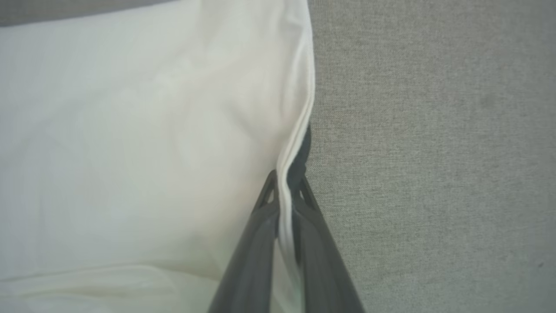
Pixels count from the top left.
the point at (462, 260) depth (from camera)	0.129 metres
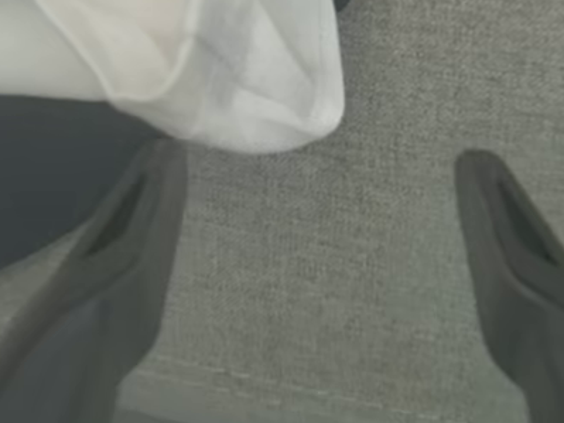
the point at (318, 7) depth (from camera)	0.125 metres
